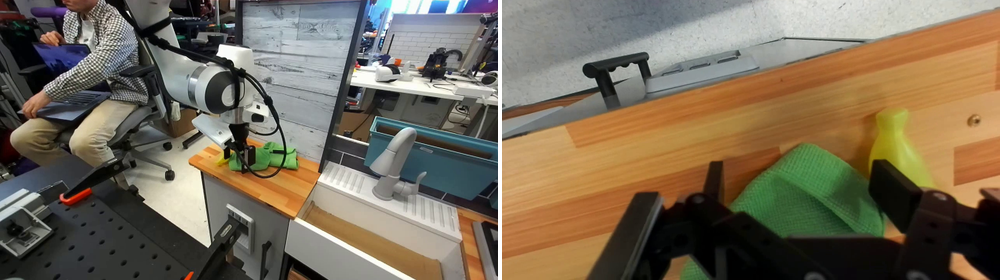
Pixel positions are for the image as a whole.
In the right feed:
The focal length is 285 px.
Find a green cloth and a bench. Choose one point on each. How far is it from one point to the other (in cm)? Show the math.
Green cloth: pixel (798, 202), depth ≈ 16.1 cm
Bench: pixel (676, 132), depth ≈ 16.6 cm
Difference in the image plane ≈ 8.0 cm
Depth difference = 16.6 − 16.1 = 0.5 cm
Total distance = √(difference in the image plane² + depth difference²) = √(8.0² + 0.5²) = 8.0 cm
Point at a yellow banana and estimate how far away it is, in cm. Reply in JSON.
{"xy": [899, 151], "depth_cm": 14.6}
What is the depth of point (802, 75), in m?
0.157
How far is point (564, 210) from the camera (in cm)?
17.9
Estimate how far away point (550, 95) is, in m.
0.704
